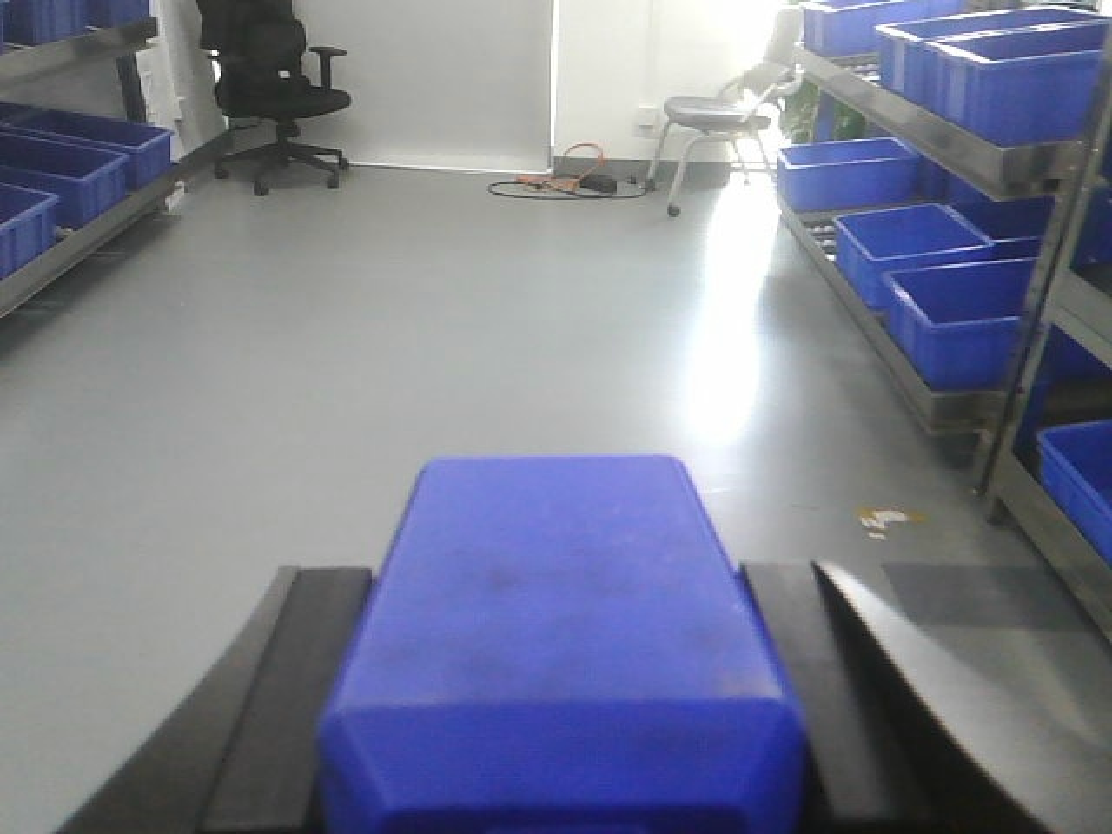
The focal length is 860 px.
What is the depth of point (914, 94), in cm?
198.2
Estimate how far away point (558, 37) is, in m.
3.835
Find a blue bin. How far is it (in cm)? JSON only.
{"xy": [562, 668], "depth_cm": 7.9}
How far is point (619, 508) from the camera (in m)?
0.105
